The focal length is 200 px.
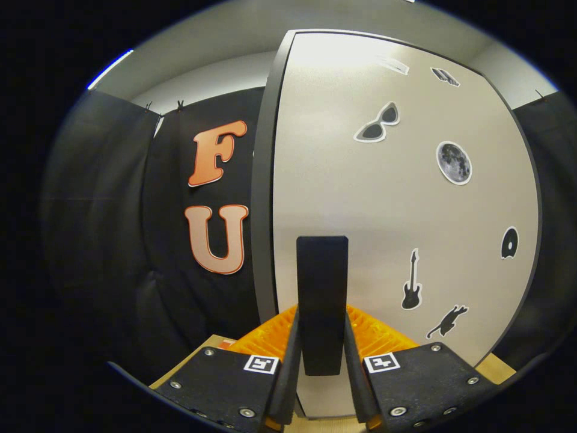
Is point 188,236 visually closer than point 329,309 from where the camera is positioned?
No

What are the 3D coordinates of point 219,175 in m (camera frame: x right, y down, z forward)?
(-0.283, -0.189, 0.746)

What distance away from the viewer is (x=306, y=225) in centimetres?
14.6

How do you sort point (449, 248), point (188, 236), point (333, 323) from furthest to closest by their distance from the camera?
point (188, 236), point (449, 248), point (333, 323)

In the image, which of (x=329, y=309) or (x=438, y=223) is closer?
(x=329, y=309)

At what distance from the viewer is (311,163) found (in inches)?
5.76

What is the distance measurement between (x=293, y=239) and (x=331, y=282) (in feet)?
0.177

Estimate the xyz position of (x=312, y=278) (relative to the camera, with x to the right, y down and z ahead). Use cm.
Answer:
(1.3, 4.0, 10.6)

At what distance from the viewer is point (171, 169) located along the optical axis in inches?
31.97

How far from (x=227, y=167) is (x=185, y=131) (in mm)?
397

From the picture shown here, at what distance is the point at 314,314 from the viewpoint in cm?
10.5

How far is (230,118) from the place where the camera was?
0.748 metres

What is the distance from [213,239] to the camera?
0.753m

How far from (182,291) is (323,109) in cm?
99.7

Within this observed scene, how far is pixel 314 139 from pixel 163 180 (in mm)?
946

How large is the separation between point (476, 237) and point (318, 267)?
0.517 feet

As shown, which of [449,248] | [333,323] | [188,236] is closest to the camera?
[333,323]

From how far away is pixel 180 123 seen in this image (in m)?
0.819

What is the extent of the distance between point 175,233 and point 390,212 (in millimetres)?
903

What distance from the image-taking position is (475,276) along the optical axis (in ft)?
0.388

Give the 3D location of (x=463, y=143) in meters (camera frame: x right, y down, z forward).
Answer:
(0.165, -0.087, 0.122)

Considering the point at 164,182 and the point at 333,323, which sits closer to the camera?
the point at 333,323

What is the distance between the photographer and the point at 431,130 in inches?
5.08
